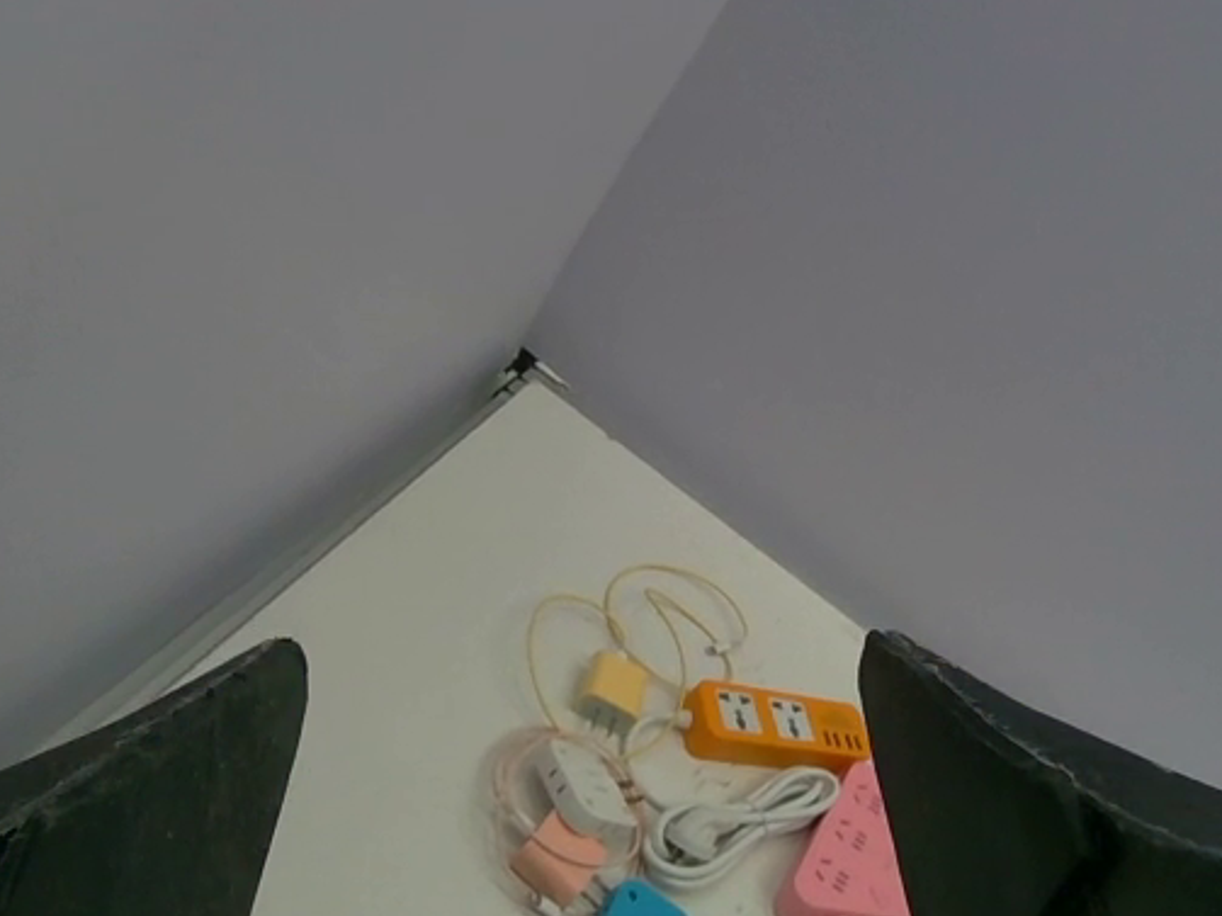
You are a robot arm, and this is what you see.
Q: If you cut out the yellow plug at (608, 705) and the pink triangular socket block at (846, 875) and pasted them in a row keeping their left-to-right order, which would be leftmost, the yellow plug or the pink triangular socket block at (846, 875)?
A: The yellow plug.
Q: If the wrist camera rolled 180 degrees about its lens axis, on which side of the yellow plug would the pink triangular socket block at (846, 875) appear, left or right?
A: Left.
